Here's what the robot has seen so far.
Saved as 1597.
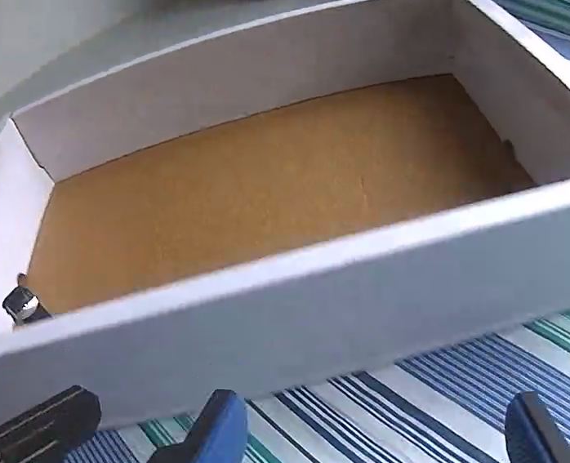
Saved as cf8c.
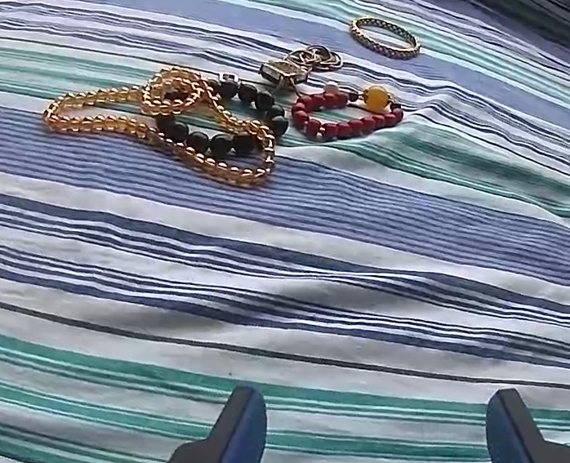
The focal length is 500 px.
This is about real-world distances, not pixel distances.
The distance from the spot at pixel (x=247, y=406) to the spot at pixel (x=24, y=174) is 19.2 centimeters.
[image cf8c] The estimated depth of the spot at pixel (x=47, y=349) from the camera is 17.9 centimeters.
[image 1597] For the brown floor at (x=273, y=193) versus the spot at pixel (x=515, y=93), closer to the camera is the spot at pixel (x=515, y=93).
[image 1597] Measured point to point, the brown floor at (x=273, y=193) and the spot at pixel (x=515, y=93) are 20.4 centimeters apart.
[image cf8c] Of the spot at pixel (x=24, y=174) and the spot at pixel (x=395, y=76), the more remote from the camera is the spot at pixel (x=395, y=76).
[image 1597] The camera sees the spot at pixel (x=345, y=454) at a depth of 24.4 centimeters.
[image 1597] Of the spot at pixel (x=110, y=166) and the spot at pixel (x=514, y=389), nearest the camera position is the spot at pixel (x=514, y=389).
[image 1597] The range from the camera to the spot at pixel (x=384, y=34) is 44.3 centimeters.
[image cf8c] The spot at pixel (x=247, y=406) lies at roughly 10.8 centimeters from the camera.
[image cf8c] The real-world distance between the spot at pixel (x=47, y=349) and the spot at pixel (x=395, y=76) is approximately 31.4 centimeters.
